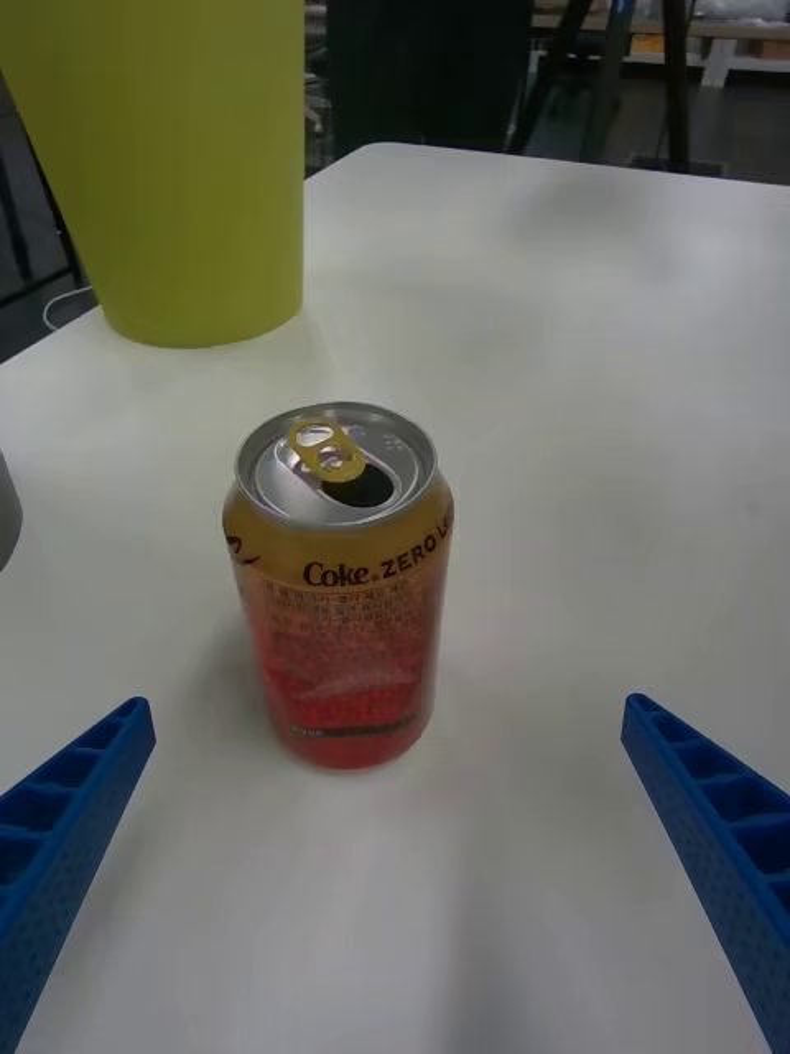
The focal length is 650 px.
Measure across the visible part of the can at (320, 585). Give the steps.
Real size ≈ 6.0 cm
Edge pixels: (239, 585), (443, 585)
Size in pixels = 443 - 239 = 204 px
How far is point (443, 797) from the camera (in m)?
0.232
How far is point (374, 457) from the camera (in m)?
0.182
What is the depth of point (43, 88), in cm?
35.4
